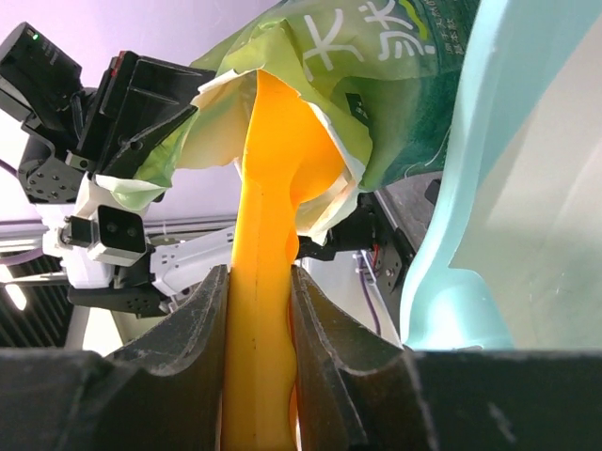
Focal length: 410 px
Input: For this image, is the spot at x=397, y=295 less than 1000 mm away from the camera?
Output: yes
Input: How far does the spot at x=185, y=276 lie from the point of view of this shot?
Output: Looking through the camera, the spot at x=185, y=276 is about 563 mm away.
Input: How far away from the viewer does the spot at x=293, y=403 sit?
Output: The distance between the lens and the spot at x=293, y=403 is 105 mm.
